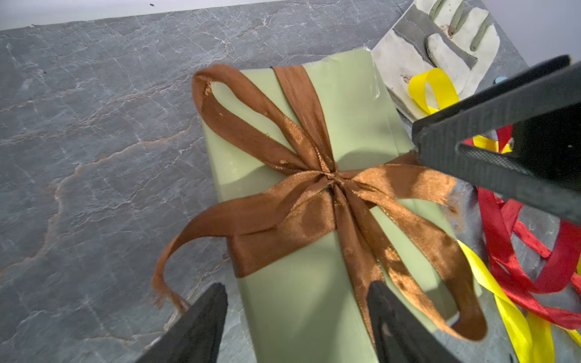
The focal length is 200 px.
From the viewpoint of someone facing the lens, which side is the brown bow at (323,198) on when compared to the yellow ribbon at (529,331), right or left?
=> Right.
If the items were numbered upward starting from the bottom of the picture, which of the brown bow at (323,198) or the yellow ribbon at (529,331) gets the smaller number?
=> The yellow ribbon.
Would a leftward swipe starting at the yellow ribbon at (529,331), as seen by the camera, head toward the brown bow at (323,198)?
=> Yes.
Sweeping a ruler's edge top-to-bottom across the picture, which object does it meet first, the yellow ribbon at (529,331) or the brown bow at (323,198)?
=> The brown bow.
